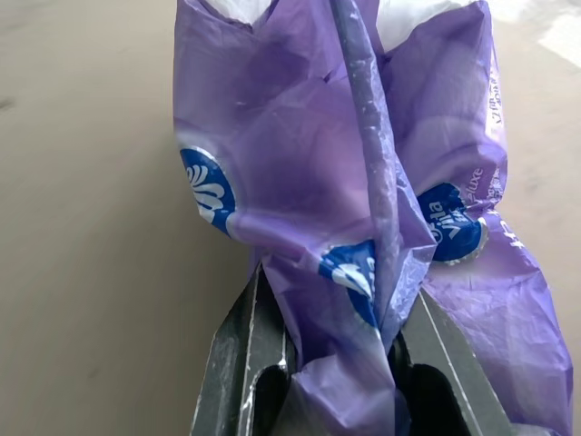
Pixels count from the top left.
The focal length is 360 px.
From the viewpoint of this photo, the purple plastic packet at (335,164) is 7 centimeters away.
From the lens, pixel (478,338) is about 9 centimeters away.
The depth of pixel (450,337) is 7 centimeters.
Relative to the camera, pixel (293,175) sits at a depth of 8 centimeters.
The camera depth at pixel (392,217) is 6 centimeters.
